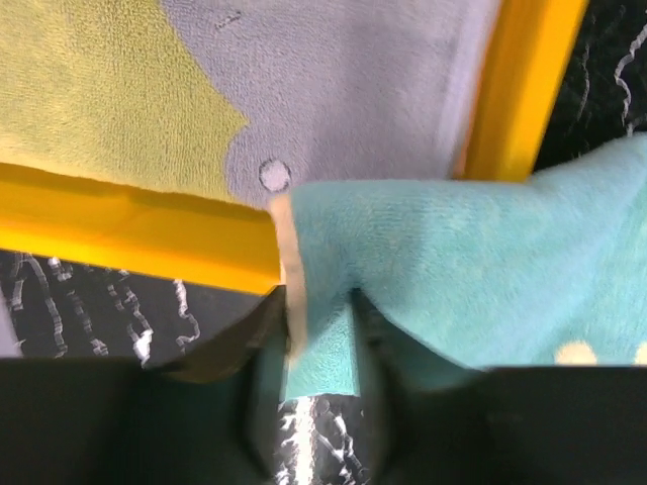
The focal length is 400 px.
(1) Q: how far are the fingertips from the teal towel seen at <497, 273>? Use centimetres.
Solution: 7.0cm.
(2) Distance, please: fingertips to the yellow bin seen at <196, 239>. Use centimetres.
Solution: 7.6cm.
